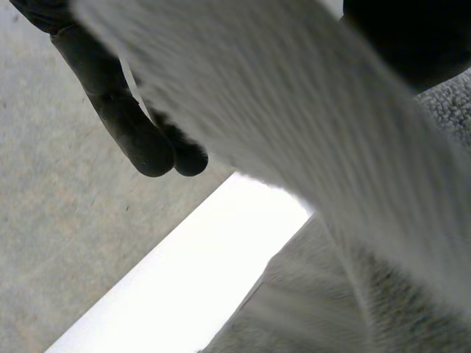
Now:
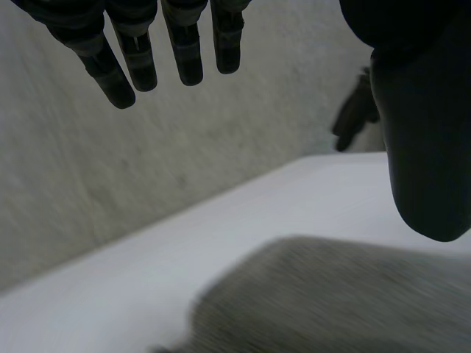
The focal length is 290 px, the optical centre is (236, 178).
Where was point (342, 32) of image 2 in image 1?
out of view
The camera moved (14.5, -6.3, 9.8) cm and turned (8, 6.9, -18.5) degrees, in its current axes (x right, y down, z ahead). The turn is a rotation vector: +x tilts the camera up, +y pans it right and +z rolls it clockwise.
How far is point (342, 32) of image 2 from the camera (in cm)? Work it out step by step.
Same point in image 1: out of view, so can't triangulate
Depth: about 107.7 cm
